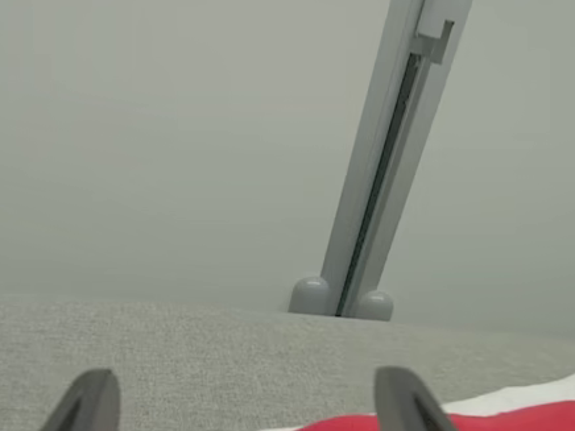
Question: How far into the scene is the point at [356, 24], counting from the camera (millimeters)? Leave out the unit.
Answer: 604

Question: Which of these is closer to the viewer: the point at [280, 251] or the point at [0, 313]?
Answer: point at [0, 313]

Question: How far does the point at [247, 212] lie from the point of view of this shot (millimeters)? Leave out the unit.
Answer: 651

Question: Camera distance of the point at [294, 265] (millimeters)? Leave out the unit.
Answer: 683

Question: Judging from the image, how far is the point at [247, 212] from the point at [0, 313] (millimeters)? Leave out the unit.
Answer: 365

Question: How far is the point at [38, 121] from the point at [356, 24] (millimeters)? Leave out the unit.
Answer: 291

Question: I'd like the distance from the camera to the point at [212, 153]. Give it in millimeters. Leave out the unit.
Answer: 625

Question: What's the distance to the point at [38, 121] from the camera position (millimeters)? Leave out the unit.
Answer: 588

